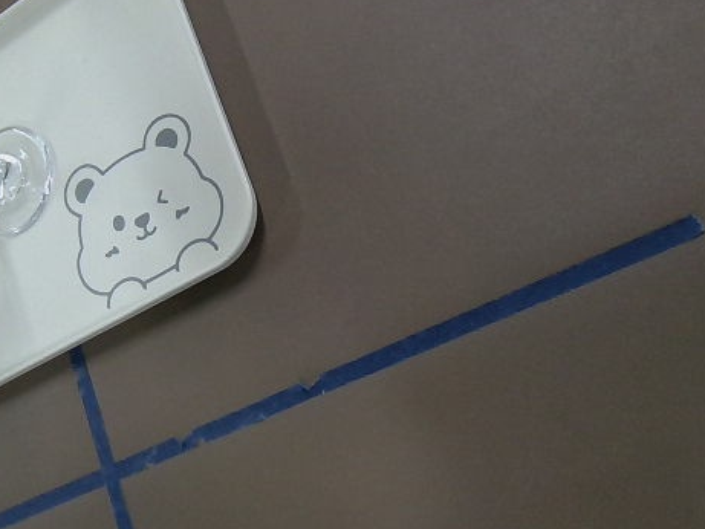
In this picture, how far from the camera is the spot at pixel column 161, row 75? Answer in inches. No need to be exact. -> 16
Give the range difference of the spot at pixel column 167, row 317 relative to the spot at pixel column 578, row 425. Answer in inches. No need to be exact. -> 3
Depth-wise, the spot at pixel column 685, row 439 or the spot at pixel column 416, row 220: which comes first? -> spot at pixel column 685, row 439
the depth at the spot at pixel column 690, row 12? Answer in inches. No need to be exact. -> 13
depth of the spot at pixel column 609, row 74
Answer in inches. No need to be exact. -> 13
